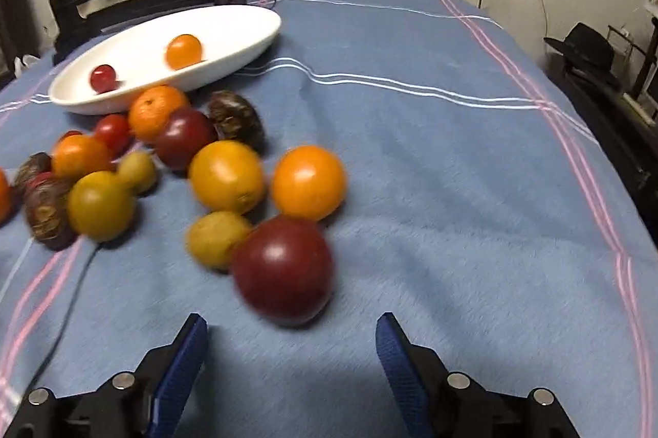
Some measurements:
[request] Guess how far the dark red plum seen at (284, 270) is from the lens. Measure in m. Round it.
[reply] 0.10
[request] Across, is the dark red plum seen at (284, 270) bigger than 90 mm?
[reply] No
